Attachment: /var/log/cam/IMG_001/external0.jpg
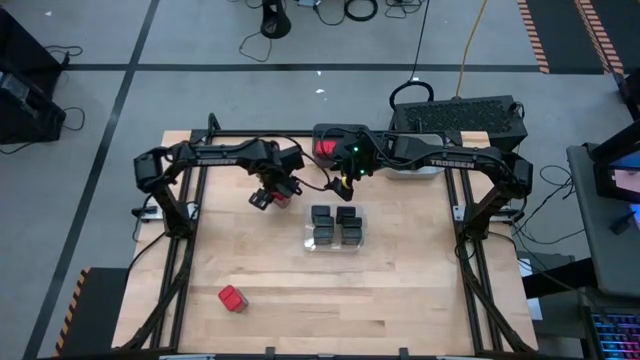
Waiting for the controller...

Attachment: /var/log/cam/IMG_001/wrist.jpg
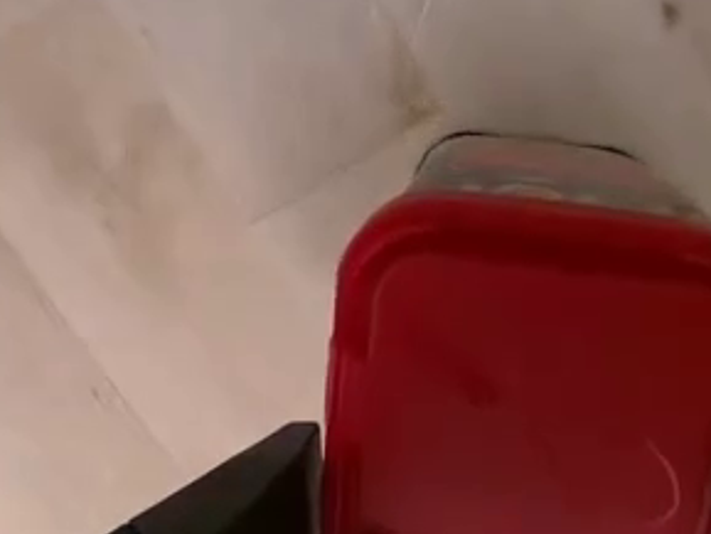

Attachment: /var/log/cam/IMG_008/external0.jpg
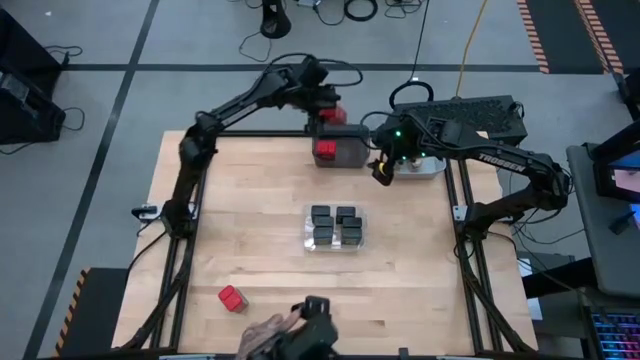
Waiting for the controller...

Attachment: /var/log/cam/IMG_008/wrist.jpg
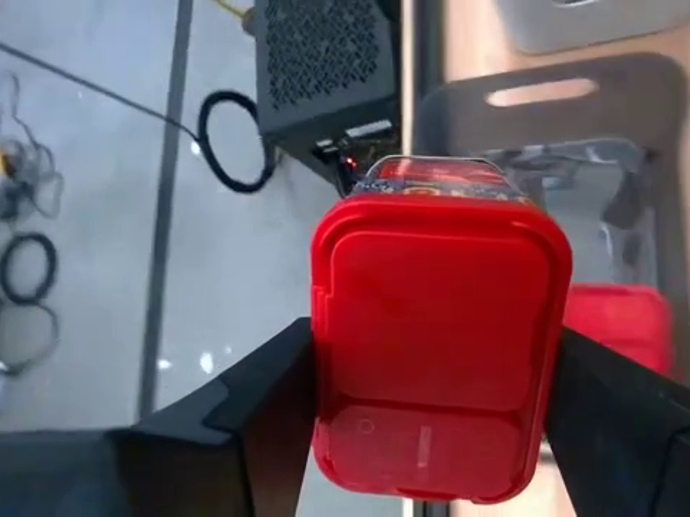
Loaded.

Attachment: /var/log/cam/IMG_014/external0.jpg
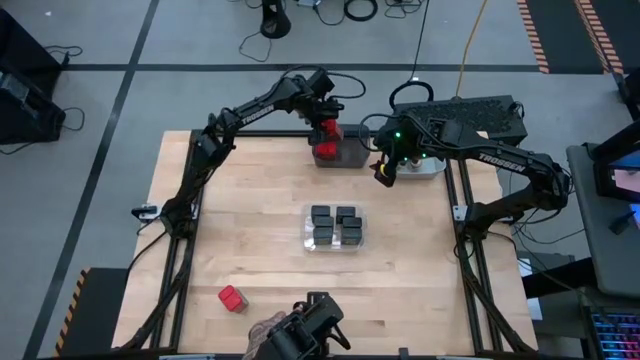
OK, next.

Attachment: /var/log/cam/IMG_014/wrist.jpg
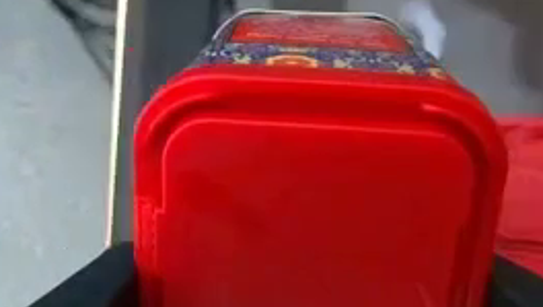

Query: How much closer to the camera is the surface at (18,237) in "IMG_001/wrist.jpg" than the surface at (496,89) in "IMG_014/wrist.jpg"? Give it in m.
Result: 0.044 m
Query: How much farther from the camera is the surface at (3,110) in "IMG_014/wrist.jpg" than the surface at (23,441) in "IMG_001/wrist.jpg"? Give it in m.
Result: 0.917 m
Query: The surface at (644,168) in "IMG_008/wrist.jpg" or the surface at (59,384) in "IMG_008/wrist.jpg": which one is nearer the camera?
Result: The surface at (644,168) in "IMG_008/wrist.jpg"
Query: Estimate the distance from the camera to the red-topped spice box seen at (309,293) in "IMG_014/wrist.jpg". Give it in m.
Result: 0.088 m
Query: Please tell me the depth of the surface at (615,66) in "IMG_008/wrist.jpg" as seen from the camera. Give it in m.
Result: 0.226 m
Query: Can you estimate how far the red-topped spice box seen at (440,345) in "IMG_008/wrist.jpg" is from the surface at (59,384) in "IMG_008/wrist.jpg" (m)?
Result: 1.934 m
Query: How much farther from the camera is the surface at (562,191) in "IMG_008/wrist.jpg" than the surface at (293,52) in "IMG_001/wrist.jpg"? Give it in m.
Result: 0.138 m
